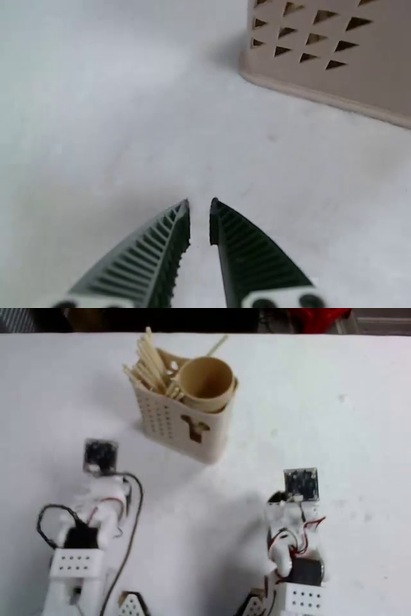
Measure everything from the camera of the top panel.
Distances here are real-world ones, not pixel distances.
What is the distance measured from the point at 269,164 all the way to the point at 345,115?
62 mm

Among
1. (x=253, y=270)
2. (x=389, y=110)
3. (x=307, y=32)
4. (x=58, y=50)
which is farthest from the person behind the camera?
(x=58, y=50)

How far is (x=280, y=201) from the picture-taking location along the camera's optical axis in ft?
0.582

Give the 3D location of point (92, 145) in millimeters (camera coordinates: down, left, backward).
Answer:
(-6, 79, -204)

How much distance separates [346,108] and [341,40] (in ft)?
0.184

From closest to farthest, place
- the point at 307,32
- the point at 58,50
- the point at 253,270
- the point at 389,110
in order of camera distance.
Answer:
1. the point at 253,270
2. the point at 307,32
3. the point at 389,110
4. the point at 58,50

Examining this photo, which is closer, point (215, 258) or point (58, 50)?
point (215, 258)

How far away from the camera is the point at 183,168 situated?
0.192m

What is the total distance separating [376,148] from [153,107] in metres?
0.151

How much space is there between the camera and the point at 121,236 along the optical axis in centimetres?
17.9

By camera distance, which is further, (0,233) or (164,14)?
(164,14)

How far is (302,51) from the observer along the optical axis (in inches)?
6.71

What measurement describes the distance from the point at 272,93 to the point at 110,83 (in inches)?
4.76

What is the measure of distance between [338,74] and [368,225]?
0.295ft

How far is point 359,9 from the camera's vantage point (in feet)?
0.437

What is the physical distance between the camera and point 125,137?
204 mm

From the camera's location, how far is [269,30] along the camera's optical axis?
6.57 inches

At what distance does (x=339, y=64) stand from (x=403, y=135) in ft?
0.218

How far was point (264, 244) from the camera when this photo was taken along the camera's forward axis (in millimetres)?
100

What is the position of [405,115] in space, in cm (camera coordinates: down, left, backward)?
(-2.4, -12.6, -18.3)

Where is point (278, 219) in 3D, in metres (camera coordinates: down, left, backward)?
(0.039, -0.044, -0.174)

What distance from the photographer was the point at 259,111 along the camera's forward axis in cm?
20.1
